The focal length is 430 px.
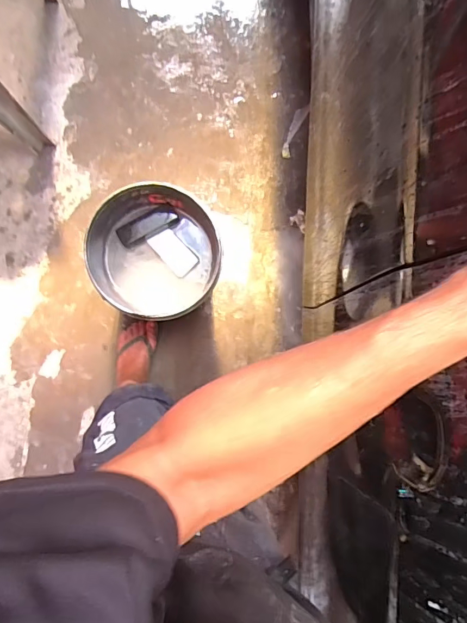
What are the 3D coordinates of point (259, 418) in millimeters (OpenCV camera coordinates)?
(15, 62, 249)

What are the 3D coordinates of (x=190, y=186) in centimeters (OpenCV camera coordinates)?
(-12.6, -35.9, 125.3)

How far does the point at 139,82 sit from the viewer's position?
1.231m

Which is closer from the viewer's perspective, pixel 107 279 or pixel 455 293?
pixel 455 293

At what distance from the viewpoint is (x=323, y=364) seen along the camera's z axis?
0.839 ft

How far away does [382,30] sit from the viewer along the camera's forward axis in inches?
19.00

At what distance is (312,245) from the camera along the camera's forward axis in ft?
2.593

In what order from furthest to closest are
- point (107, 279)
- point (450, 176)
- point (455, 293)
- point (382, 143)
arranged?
point (107, 279) > point (382, 143) > point (450, 176) > point (455, 293)

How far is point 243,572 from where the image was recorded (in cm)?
33.6

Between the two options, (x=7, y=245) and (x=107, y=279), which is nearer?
(x=107, y=279)

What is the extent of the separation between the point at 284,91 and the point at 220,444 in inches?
49.11

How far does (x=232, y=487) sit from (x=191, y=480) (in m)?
0.028

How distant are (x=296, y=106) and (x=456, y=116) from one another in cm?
99.6

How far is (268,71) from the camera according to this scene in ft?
4.108

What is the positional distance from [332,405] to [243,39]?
1307mm

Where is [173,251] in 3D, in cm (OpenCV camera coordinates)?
(-14.8, -14.7, 106.7)

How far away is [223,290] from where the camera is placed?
48.53 inches

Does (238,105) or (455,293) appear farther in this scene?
(238,105)

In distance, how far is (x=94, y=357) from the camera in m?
1.225

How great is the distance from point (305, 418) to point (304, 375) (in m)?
0.025

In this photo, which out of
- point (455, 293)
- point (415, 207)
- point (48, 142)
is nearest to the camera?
point (455, 293)

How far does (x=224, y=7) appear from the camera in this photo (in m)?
1.260

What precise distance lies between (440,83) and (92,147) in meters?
1.050
